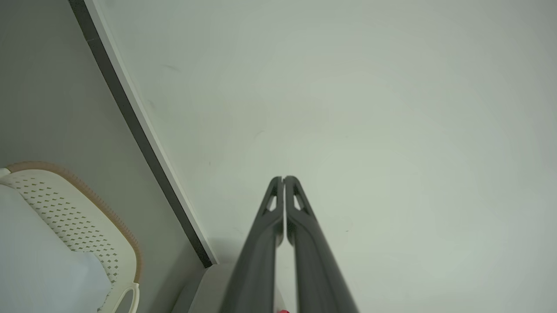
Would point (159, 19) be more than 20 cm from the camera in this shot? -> Yes.
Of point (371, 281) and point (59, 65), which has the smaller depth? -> Point (59, 65).
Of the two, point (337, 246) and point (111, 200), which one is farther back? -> Point (337, 246).
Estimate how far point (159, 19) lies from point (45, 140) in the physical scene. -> 35.3 cm.
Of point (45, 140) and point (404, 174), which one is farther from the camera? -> Point (404, 174).
